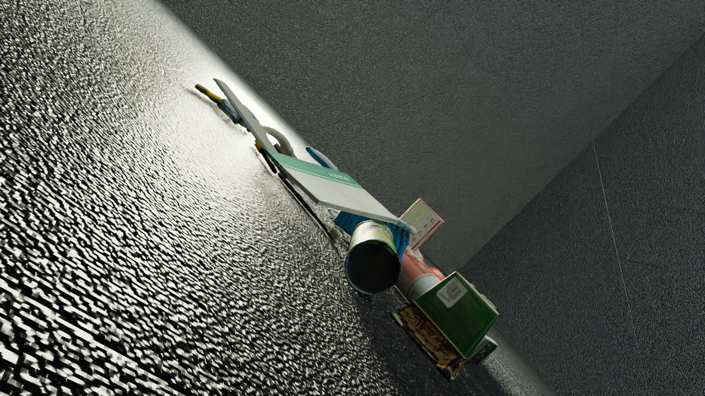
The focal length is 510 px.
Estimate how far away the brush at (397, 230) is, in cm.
95.9
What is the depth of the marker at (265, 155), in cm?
88.5
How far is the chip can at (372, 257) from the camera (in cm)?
72.7
